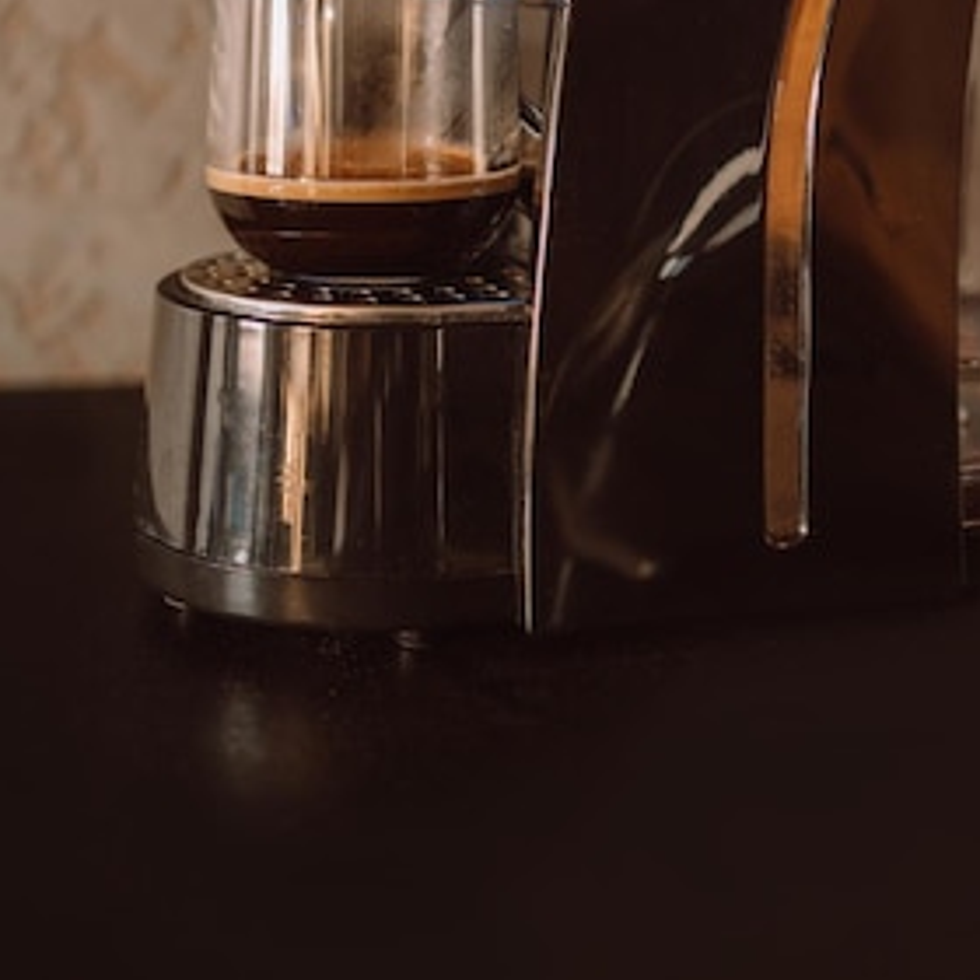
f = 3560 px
Can you measure the spot at pixel column 523, row 365 to the glass cup at column 362, row 120?
Answer:
about 72 mm
What's the camera depth reading for the espresso machine?
Answer:
about 869 mm
Please report the distance between the lens and the glass cup.
Answer:
about 870 mm
Let me know the depth of the spot at pixel column 705, row 631.
Answer:
about 877 mm
Depth to the spot at pixel column 474, row 201, please.
Answer:
about 878 mm
